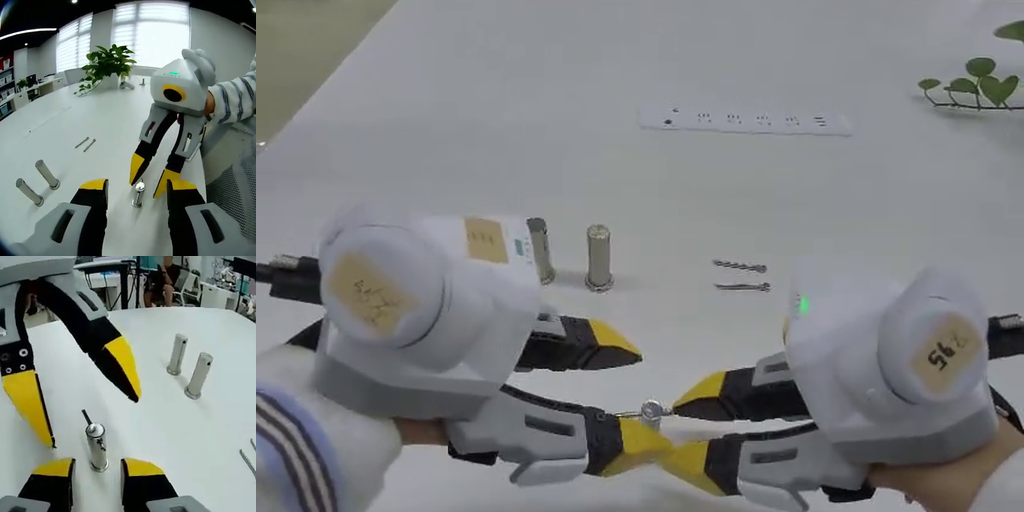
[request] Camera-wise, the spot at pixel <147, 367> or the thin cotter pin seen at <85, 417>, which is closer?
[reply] The thin cotter pin seen at <85, 417> is closer to the camera.
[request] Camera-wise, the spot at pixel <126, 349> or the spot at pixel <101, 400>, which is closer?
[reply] The spot at pixel <126, 349> is closer to the camera.
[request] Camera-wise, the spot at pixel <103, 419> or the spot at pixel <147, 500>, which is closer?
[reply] The spot at pixel <147, 500> is closer to the camera.
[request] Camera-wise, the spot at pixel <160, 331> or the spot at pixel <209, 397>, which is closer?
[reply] The spot at pixel <209, 397> is closer to the camera.
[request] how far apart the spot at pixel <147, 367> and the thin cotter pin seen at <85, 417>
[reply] The distance is about 14.0 cm.
